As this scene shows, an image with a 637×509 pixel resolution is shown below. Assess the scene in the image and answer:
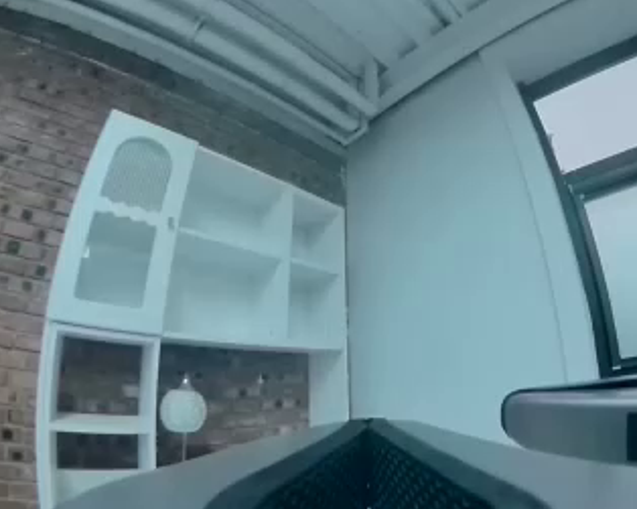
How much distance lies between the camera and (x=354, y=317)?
1589 mm

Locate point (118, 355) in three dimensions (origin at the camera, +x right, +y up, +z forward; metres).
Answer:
(-0.707, -0.345, 0.968)

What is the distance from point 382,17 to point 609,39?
1260mm

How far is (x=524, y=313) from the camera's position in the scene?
3.088 ft

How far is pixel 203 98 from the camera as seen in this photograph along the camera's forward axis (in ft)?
4.878

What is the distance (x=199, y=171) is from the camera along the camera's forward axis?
1.138 m

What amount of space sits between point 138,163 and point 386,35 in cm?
150.3

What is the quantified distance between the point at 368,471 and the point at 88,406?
117.4 centimetres

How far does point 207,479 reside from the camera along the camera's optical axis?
0.063 m

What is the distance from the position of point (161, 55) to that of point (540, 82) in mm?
2014

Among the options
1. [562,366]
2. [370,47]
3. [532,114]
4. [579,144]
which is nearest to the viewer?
[562,366]

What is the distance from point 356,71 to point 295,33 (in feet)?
1.489

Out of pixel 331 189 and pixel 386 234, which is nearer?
pixel 386 234

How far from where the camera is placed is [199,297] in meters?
1.153

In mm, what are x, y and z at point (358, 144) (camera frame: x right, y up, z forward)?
(250, 726, 1956)

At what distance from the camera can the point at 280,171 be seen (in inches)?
66.24

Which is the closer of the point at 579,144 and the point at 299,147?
the point at 579,144

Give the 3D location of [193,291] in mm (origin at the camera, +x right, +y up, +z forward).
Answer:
(-477, -136, 1143)

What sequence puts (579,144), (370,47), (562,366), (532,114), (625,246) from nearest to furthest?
(562,366), (625,246), (579,144), (532,114), (370,47)

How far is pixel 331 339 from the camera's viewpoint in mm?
1195

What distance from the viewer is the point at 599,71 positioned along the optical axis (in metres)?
1.074

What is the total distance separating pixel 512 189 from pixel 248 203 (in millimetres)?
1119

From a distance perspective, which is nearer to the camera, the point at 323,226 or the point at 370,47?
the point at 323,226
